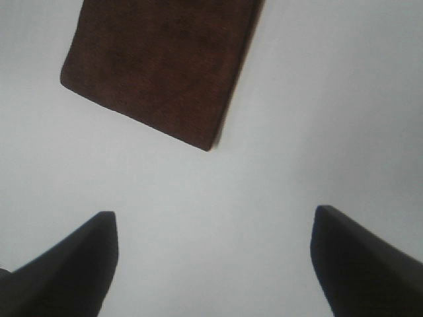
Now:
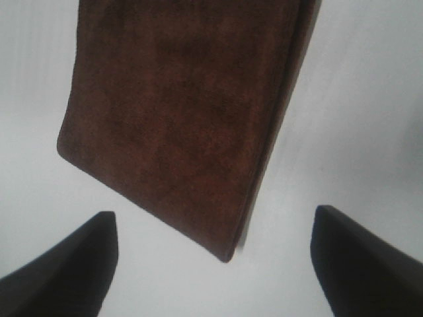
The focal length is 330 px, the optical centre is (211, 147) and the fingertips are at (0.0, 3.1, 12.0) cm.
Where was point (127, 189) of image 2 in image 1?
[126, 105]
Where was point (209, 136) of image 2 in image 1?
[197, 59]
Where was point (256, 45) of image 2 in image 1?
out of view
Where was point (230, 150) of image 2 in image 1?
[213, 69]
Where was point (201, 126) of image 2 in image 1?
[191, 52]
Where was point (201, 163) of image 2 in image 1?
[190, 80]
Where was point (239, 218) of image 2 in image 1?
[218, 116]
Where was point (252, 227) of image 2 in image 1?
[226, 126]
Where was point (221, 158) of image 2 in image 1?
[205, 75]
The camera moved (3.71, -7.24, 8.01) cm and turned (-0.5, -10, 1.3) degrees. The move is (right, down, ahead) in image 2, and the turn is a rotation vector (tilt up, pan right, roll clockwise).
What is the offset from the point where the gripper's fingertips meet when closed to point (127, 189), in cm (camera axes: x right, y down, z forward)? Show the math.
Match in image 1: (126, 105)
Lens distortion: small
With the camera's turn undone = (126, 105) rotated by (0.5, 10, -1.3) degrees = (184, 105)
Shift in y = 105 - 189 = -84 px
Pixels from centre = 105 - 147 = -42 px
Depth = (focal length * move down - pixels from centre * move ahead) / shift = (330 * (-7.24) - (-42) * 8.01) / (-84) = (-2389.2 - (-336.42)) / (-84) = -2052.78 / (-84) = 24.4 cm
Right of the camera = (x - centre x) * depth / focal length = (127 - 211) * 24.4 / 330 = -6.2 cm
Down from the camera = (y - centre y) * depth / focal length = (189 - 147) * 24.4 / 330 = 3.1 cm
From the fingertips = (right, down, depth) - fingertips = (-6.2, 3.1, 24.4) - (0.0, 3.1, 12.0) = (-6.2, 0.0, 12.4) cm
Between the fingers? no
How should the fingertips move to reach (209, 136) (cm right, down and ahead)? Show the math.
Match in image 1: (197, 59)
Lens distortion: small
With the camera's turn undone = (197, 59) rotated by (0.5, 10, -1.3) degrees = (253, 55)
Shift in y = 55 - 136 = -81 px
Pixels from centre = 55 - 147 = -92 px
Depth = (focal length * move down - pixels from centre * move ahead) / shift = (330 * (-7.24) - (-92) * 8.01) / (-81) = (-2389.2 - (-736.92)) / (-81) = -1652.28 / (-81) = 20.4 cm
Right of the camera = (x - centre x) * depth / focal length = (209 - 211) * 20.4 / 330 = -0.1 cm
Down from the camera = (y - centre y) * depth / focal length = (136 - 147) * 20.4 / 330 = -0.7 cm
From the fingertips = (right, down, depth) - fingertips = (-0.1, -0.7, 20.4) - (0.0, 3.1, 12.0) = (-0.1, -3.8, 8.4) cm
Between the fingers? no
